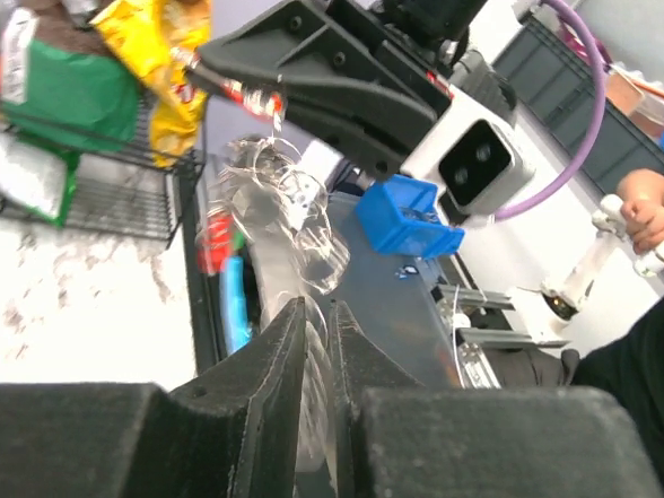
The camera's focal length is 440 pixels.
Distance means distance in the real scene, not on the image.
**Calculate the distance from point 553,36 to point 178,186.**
94.0 inches

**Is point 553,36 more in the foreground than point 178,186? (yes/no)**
no

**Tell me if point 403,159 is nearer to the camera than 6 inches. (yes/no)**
no

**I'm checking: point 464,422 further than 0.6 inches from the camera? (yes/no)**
yes

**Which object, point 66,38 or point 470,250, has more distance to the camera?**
point 470,250

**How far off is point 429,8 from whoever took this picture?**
10.9 inches

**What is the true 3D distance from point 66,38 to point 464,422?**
21.2 inches

